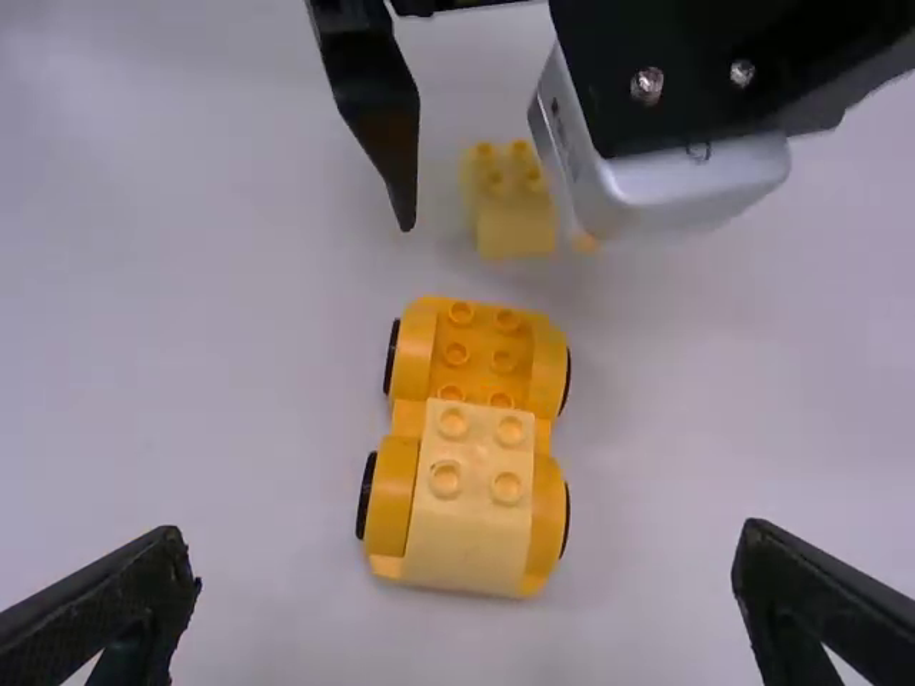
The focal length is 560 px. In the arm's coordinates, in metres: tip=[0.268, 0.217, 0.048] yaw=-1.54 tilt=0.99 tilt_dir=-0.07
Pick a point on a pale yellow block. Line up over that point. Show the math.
Pale yellow block: at (476, 493)
Spot straight below the gripper: (421, 610)
Offset right in the picture ≈ 0.011 m
Offset up in the picture ≈ 0.025 m
Picture right, in the arm's axes = (cos(yaw), sin(yaw)) = (cos(-1.54), sin(-1.54)) = (0.031, -1.000)
Picture up, in the arm's axes = (-sin(yaw), cos(yaw)) = (1.000, 0.031)
Move = offset right × picture right + offset up × picture up = 0.011 × (0.031, -1.000) + 0.025 × (1.000, 0.031) = (0.025, -0.010) m
New position = tip + move = (0.268, 0.217) + (0.025, -0.010) = (0.293, 0.207) m
Length of the move = √(0.025² + (-0.010)²) = 0.027 m
Lined up to begin with (within 0.02 m)? 0.027 ≥ 0.02, so no
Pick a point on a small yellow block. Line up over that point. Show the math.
Small yellow block: at (512, 222)
Spot straight below the gripper: (421, 610)
Offset right in the picture ≈ 0.031 m
Offset up in the picture ≈ 0.142 m
Picture right, in the arm's axes = (cos(yaw), sin(yaw)) = (cos(-1.54), sin(-1.54)) = (0.031, -1.000)
Picture up, in the arm's axes = (-sin(yaw), cos(yaw)) = (1.000, 0.031)
Move = offset right × picture right + offset up × picture up = 0.031 × (0.031, -1.000) + 0.142 × (1.000, 0.031) = (0.143, -0.027) m
New position = tip + move = (0.268, 0.217) + (0.143, -0.027) = (0.411, 0.190) m
Length of the move = √(0.143² + (-0.027)²) = 0.146 m
Lined up to begin with (within 0.02 m)? 0.146 ≥ 0.02, so no
